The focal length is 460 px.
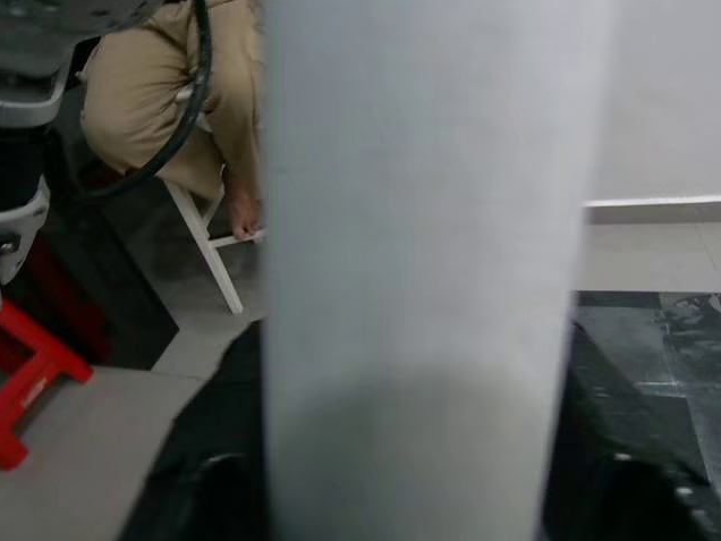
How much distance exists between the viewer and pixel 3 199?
229 mm

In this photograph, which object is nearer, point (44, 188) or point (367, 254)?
point (367, 254)

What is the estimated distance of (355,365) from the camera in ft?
0.18

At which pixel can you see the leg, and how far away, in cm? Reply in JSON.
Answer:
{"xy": [422, 272], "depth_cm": 5.3}

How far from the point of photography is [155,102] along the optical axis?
86.5 centimetres

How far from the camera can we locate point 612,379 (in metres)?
0.07

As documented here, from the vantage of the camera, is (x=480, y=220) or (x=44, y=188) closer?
(x=480, y=220)

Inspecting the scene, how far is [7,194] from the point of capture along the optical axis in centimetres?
22.9

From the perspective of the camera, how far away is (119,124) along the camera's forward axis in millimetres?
855

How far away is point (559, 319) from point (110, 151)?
0.99 meters

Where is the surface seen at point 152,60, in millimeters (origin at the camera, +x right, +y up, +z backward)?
(-389, 393, -855)

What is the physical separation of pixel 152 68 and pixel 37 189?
73.6cm

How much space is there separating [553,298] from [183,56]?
3.215ft

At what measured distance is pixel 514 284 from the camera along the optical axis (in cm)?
5.4

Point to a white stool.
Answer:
(200,231)

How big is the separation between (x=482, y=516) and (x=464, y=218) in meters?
0.04

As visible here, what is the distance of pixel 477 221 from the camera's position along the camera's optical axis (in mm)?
53

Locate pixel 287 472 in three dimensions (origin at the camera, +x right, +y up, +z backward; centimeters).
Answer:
(-1.0, -2.7, -6.1)
